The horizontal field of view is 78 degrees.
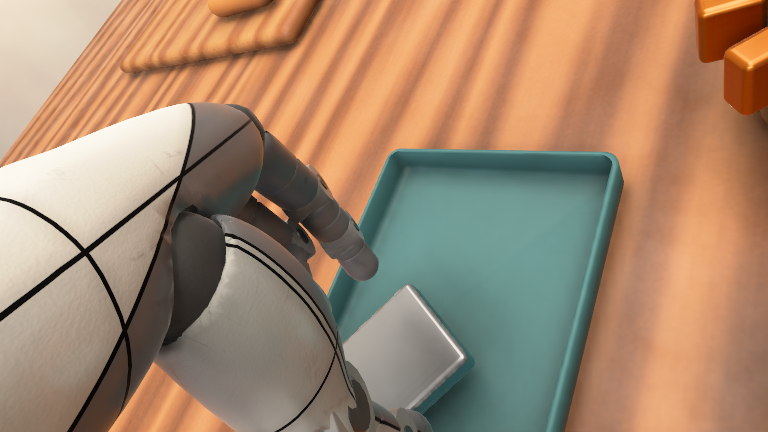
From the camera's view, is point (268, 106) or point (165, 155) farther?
point (268, 106)

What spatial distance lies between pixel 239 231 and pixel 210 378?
27 mm

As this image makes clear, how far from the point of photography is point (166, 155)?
8.9 cm

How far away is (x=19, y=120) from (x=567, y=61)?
3.839 ft

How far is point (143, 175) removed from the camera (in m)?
0.080

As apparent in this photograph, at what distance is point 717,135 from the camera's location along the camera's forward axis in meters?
0.231

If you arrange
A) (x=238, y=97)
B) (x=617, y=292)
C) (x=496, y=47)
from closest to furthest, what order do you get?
1. (x=617, y=292)
2. (x=496, y=47)
3. (x=238, y=97)

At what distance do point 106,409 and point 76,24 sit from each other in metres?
1.321

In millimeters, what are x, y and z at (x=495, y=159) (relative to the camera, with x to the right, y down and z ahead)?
(64, -32, 272)

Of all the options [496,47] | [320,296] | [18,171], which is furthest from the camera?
[496,47]

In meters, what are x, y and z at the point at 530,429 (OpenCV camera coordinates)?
(0.064, 0.093, 0.207)

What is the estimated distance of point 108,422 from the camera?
2.51 inches

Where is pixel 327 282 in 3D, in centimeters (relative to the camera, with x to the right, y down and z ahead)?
(-3.7, 4.4, 31.5)

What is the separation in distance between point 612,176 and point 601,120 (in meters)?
0.058

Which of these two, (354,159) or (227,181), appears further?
(354,159)

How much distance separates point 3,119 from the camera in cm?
101.1

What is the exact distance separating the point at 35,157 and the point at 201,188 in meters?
0.026

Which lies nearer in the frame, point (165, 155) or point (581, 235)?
point (165, 155)

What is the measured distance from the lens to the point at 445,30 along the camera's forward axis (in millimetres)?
382

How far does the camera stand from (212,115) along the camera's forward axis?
11.3 centimetres

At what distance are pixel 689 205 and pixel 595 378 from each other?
0.092 m

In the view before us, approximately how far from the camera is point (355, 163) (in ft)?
1.179

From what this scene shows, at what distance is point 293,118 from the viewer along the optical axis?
1.427 ft
